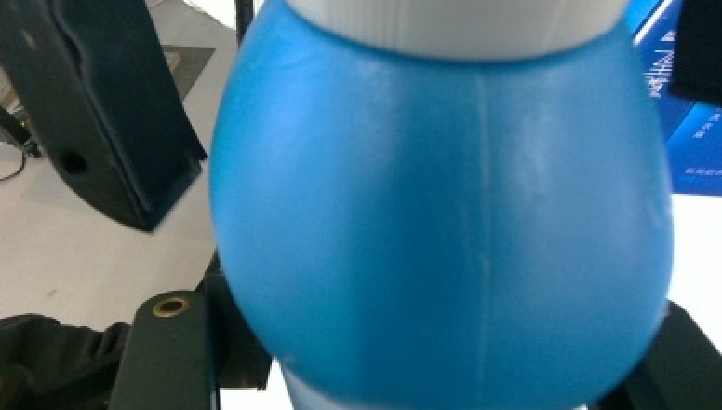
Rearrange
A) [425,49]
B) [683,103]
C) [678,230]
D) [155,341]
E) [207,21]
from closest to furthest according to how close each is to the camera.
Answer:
[425,49]
[155,341]
[683,103]
[678,230]
[207,21]

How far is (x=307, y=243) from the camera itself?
2.25 inches

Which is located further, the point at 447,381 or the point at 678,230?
the point at 678,230

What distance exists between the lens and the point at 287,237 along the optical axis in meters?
0.058

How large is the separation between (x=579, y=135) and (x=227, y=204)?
0.169 ft

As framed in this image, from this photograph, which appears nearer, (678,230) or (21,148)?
(678,230)

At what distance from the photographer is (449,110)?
5.0cm

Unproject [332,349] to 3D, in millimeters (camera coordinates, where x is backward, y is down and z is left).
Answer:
(-61, 22, 4)

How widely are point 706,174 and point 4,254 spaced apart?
1438 millimetres

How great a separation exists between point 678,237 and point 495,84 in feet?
1.087

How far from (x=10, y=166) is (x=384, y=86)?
1.639 meters

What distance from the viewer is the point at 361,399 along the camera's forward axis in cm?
6.4

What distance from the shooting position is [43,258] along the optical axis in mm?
1045

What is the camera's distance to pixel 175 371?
0.066 metres

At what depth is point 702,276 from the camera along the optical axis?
11.02 inches

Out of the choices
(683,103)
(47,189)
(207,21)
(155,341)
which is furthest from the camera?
(207,21)

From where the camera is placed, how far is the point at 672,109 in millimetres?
259

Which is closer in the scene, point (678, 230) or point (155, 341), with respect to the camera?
point (155, 341)

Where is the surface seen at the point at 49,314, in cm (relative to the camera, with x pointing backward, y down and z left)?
(-95.0, 26.5, 75.8)

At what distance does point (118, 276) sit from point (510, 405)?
115.7 centimetres

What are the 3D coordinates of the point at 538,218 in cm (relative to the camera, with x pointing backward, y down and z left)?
(-5.3, 0.2, -2.3)

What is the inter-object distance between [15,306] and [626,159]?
129.4 centimetres

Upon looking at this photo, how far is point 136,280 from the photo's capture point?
100.5 centimetres
